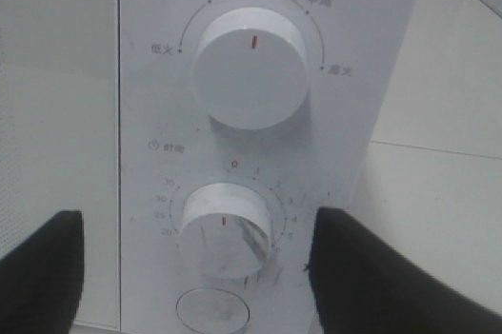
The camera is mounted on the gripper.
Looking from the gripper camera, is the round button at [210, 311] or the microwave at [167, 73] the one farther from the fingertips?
round button

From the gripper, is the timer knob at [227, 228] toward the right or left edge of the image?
right

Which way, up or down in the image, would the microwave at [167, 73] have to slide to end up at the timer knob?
down

